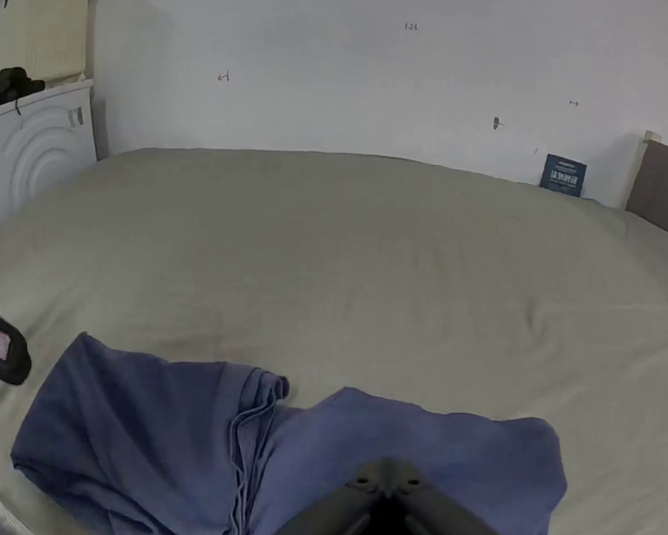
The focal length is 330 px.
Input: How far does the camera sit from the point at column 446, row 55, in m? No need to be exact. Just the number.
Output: 0.93
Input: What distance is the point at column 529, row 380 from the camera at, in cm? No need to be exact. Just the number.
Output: 27
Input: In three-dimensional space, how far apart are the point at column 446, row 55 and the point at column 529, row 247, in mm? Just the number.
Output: 783
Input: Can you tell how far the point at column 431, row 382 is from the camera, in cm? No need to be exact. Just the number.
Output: 28
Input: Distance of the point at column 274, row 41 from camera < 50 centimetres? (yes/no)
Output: no
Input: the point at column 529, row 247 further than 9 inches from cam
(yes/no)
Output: yes
